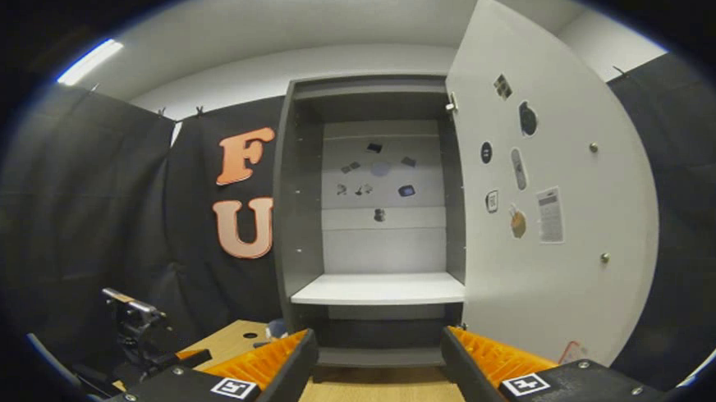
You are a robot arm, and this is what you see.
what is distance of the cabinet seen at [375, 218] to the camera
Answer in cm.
The camera is 79.4 cm from the cabinet seen at [375, 218].
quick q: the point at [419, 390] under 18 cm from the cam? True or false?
False.
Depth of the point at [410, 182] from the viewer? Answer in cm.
I'd say 80.3 cm.
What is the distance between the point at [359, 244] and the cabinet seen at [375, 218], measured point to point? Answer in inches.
4.1 in
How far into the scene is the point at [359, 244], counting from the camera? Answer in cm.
Looks like 78.5 cm.
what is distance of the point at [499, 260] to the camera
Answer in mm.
I'd say 318 mm.
